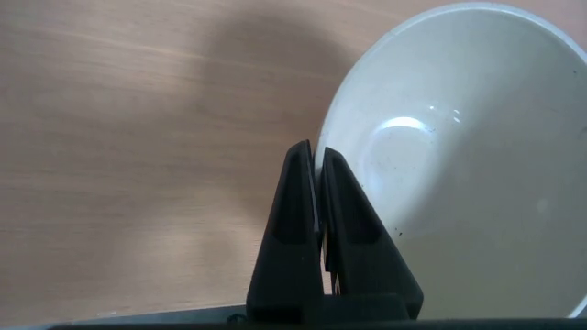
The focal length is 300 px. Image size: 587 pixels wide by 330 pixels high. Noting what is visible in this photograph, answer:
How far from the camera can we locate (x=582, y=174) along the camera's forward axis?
0.159m

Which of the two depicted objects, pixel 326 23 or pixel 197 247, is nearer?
pixel 197 247

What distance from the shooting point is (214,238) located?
151mm

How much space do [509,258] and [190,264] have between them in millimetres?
177

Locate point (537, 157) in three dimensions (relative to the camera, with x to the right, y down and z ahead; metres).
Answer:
(0.145, -0.007, 0.175)

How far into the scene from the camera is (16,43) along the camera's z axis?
5.68 inches

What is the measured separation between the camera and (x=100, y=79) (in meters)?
0.153

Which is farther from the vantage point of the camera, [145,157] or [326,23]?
[326,23]

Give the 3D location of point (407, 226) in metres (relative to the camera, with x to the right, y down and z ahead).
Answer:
(0.075, 0.038, 0.195)

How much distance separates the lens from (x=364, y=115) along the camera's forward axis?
0.572 feet

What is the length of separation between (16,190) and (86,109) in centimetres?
4.6

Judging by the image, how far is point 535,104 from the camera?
16.9cm

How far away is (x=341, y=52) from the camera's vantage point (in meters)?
0.218

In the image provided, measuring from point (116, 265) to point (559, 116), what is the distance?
0.239 m

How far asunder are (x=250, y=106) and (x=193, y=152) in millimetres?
45

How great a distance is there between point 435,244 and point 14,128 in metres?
0.233

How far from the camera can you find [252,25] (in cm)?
19.8

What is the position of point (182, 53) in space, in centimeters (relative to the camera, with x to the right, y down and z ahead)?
(-6.4, -6.7, 17.4)

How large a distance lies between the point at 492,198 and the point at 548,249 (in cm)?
3.9

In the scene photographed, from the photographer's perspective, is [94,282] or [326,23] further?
[326,23]

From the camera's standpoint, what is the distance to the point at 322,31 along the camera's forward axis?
0.218 meters
